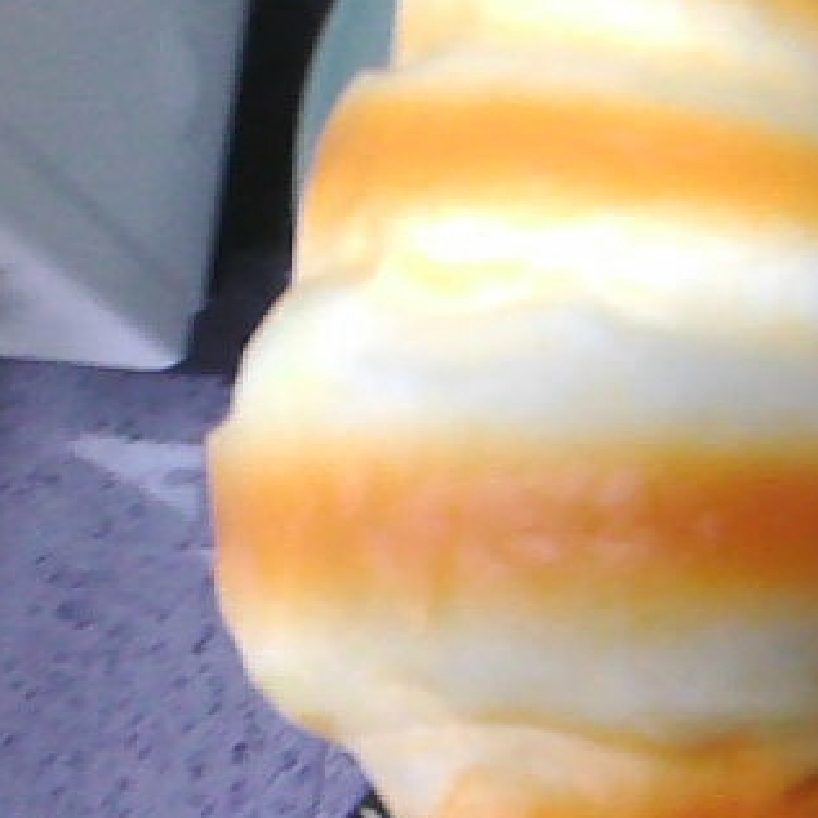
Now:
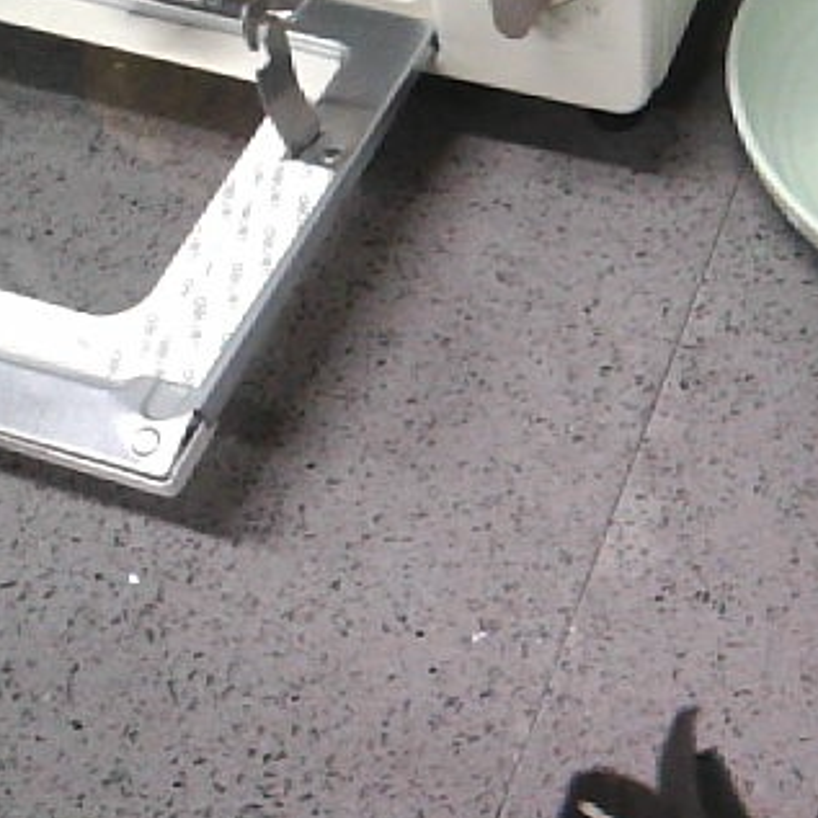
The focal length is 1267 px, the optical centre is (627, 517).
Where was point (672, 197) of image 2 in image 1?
hidden
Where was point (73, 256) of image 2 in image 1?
out of view
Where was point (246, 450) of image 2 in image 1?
out of view
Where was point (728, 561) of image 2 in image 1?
out of view
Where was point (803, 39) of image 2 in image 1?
hidden
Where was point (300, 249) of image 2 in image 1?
out of view
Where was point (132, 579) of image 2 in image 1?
out of view
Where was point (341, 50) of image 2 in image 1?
out of view
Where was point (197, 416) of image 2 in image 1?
out of view
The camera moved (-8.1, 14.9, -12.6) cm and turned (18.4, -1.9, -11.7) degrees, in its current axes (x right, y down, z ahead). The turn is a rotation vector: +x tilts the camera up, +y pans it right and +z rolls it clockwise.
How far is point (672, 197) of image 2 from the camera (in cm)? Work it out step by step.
Match in image 1: hidden, so can't triangulate
Estimated depth ≈ 38.9 cm
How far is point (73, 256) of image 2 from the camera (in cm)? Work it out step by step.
Match in image 1: out of view, so can't triangulate
Estimated depth ≈ 37.4 cm
